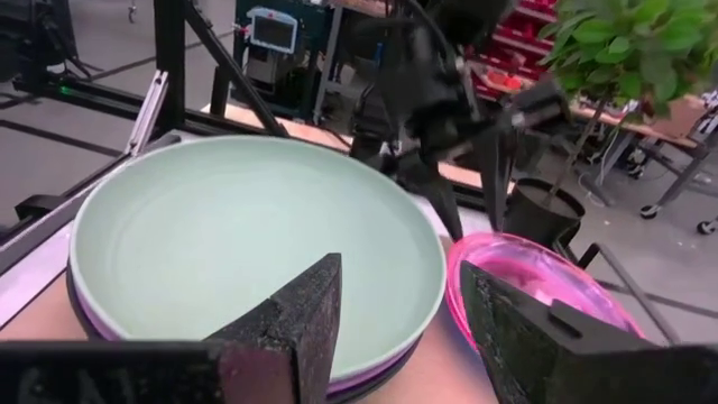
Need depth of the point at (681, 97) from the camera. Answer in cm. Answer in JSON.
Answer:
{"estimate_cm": 45.4}
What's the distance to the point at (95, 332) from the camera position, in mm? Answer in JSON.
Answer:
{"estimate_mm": 144}
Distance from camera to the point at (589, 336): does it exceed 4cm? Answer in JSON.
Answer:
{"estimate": true}
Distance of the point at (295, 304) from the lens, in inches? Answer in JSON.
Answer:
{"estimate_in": 2.9}
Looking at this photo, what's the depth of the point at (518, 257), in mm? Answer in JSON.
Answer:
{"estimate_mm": 304}
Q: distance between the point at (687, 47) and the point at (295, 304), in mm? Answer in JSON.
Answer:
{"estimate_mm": 506}
